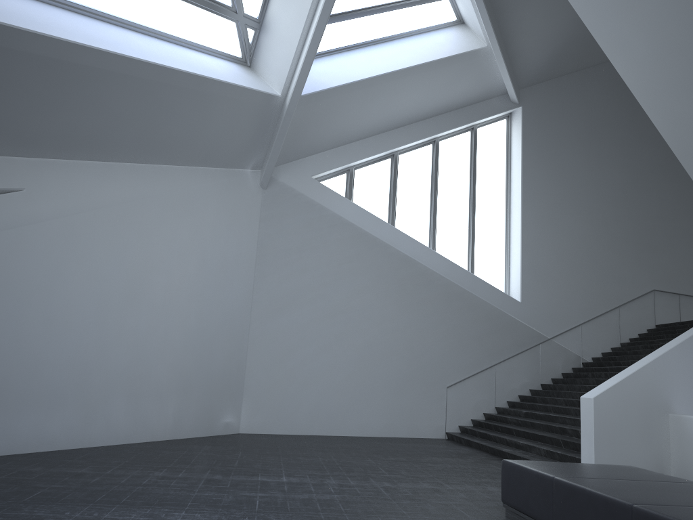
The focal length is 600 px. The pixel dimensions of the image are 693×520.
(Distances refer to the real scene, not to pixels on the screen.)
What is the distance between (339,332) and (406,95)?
6116mm

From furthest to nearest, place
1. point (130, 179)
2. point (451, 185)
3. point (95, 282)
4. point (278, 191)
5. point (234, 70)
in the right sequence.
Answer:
point (451, 185) → point (278, 191) → point (234, 70) → point (130, 179) → point (95, 282)

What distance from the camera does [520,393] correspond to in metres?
16.2

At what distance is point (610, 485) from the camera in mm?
4984

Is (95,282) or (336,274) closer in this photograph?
(95,282)

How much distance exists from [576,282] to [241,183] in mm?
10302

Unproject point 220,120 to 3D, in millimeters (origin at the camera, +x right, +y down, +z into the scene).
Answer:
(-2419, -2680, 11567)

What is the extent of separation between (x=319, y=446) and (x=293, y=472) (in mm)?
3431

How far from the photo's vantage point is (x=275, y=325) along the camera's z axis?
13769 mm

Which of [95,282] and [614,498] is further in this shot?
[95,282]

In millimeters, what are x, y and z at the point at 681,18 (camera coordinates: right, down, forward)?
(4703, -3390, 8434)

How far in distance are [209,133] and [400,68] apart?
5.10 meters

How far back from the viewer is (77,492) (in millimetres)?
6063

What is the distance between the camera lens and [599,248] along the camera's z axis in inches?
716

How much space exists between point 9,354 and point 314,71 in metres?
8.55

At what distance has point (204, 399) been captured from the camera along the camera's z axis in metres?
12.0

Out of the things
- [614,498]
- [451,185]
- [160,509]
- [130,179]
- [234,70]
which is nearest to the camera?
[614,498]

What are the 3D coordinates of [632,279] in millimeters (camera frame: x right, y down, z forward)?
(8834, 596, 18542)

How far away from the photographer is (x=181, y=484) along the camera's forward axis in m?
6.84

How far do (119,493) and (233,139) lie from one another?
788cm

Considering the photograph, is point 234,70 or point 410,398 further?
point 410,398

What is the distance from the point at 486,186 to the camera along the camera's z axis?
17590mm

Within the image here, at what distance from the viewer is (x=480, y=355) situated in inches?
625
